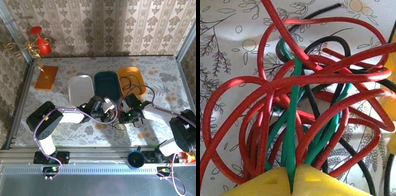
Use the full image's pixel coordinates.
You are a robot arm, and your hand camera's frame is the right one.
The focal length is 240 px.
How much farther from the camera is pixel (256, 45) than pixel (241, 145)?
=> 1.5 inches
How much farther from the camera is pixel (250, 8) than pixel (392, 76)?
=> 1.4 inches
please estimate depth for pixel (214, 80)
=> 5.4 inches
